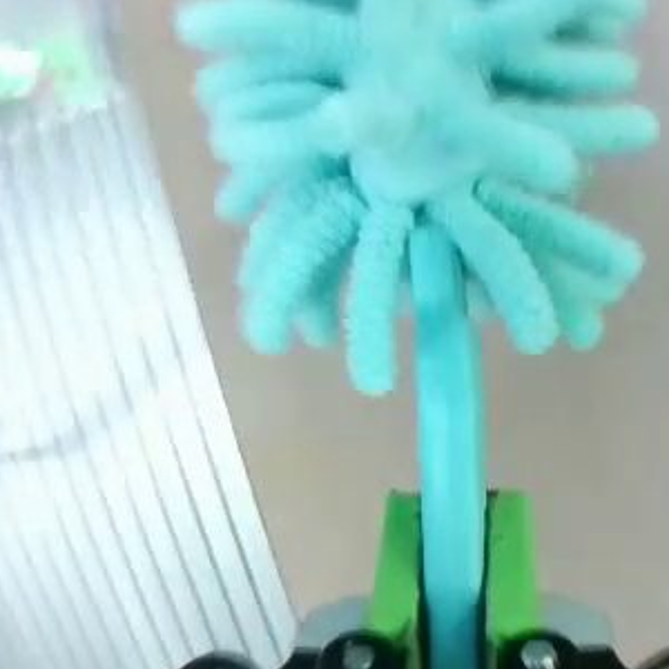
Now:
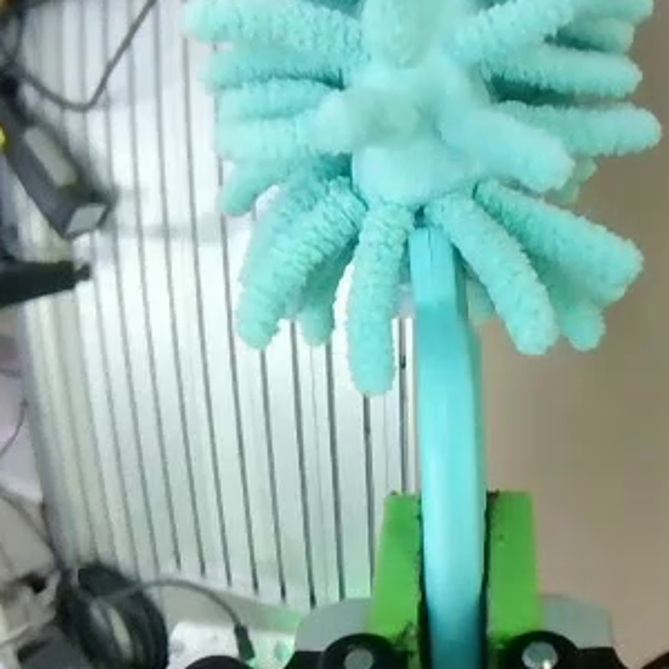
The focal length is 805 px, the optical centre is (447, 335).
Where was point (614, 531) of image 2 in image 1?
hidden
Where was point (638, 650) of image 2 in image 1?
out of view
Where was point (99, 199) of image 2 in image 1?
out of view
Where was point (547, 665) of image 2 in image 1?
on the gripper
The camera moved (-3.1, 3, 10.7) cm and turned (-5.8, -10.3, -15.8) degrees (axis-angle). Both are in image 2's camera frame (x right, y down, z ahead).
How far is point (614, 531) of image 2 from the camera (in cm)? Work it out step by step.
In image 1: hidden, so can't triangulate
Depth ≈ 37.5 cm
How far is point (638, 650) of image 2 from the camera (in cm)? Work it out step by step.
In image 1: out of view, so can't triangulate
Depth ≈ 38.5 cm
